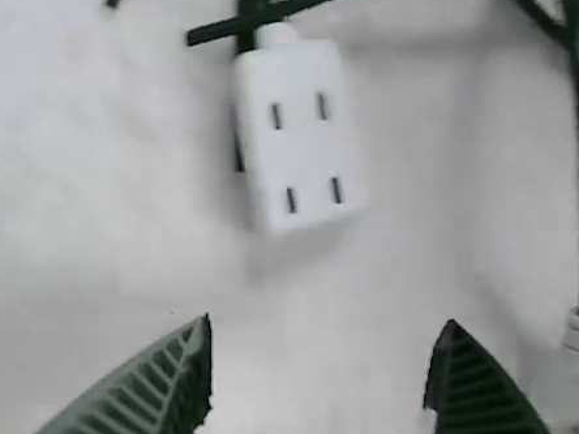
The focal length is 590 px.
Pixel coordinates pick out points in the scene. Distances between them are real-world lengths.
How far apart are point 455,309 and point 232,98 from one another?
93mm

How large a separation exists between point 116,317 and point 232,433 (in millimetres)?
54

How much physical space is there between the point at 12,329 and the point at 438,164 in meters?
0.145

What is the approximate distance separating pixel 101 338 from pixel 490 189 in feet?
0.426

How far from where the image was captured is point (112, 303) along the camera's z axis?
0.186 metres

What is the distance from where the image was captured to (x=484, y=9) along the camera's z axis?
6.83 inches

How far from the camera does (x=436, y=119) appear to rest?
177mm

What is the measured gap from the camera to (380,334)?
0.609ft

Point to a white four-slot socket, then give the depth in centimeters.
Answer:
[299,154], 16.8 centimeters

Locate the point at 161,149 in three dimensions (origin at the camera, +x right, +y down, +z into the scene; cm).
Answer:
(-4.0, -2.1, 18.0)

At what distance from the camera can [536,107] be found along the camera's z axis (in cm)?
17.7

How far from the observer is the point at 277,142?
0.166 metres

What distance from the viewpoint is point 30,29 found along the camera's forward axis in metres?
0.176

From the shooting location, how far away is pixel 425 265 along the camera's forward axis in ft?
0.600

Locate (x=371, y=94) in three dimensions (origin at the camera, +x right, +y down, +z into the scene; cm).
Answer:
(2.4, -3.6, 17.7)
